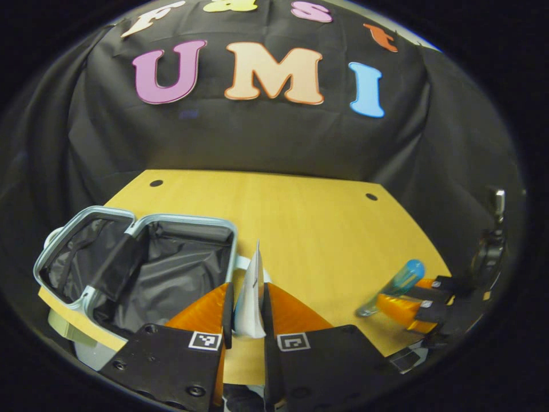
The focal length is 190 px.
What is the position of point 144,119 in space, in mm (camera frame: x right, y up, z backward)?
(-491, 394, -507)

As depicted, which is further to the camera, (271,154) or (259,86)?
(271,154)

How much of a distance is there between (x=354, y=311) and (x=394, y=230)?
0.360 m

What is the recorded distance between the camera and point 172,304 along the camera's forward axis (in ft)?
0.766

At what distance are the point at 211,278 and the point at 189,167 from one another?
56.6 cm

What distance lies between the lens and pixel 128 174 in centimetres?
65.6

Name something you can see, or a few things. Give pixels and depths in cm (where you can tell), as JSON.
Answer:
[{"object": "white tube", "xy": [252, 309], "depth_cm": 8.8}, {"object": "pale blue suitcase", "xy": [86, 289]}, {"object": "bottle", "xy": [397, 283]}, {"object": "dark metal stand", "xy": [489, 252]}]

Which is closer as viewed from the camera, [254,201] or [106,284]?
[106,284]

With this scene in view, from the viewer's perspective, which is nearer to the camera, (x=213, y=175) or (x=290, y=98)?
(x=290, y=98)

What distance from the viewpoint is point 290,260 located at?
36.9 cm

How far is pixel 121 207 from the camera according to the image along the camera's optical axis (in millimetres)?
444

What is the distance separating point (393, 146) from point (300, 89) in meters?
0.481

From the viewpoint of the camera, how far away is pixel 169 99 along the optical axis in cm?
47.2

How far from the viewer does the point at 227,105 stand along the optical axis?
0.526 metres

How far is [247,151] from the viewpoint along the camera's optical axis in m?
0.657

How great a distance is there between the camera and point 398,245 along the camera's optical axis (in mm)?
439

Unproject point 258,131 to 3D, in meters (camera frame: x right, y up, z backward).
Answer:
(-0.050, 0.302, -0.607)

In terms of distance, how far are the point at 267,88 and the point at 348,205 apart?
20.55 inches
